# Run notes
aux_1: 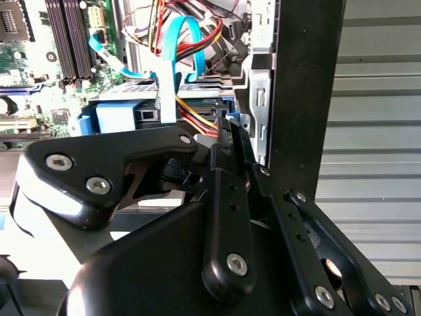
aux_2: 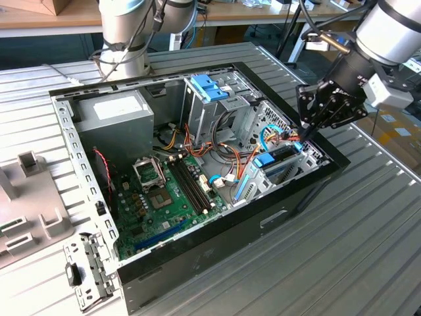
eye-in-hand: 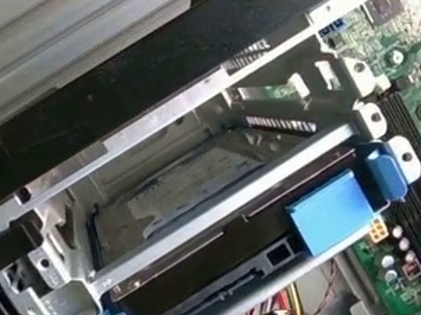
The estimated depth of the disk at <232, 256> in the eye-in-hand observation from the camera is 20 centimetres.
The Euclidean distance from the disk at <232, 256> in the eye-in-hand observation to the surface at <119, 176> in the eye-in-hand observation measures 15 centimetres.
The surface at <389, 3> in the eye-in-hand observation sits 35 centimetres from the camera.
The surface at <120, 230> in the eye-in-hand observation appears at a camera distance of 26 centimetres.
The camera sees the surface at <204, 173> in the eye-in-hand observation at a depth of 27 centimetres.
